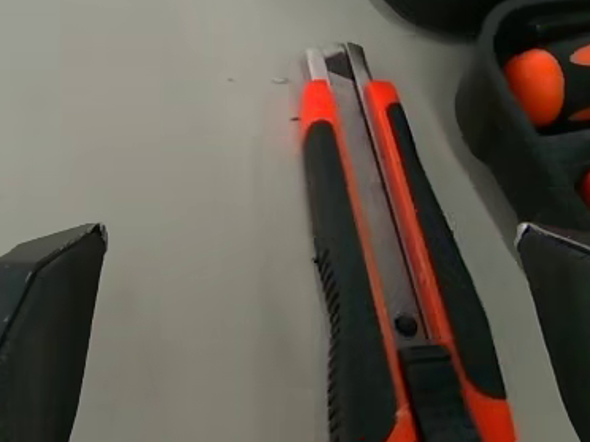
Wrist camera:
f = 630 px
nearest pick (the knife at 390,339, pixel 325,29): the knife at 390,339
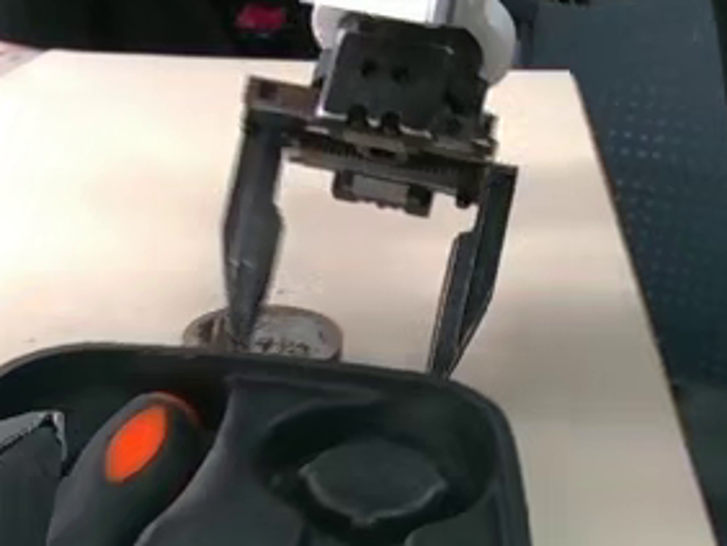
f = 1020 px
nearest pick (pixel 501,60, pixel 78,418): pixel 78,418
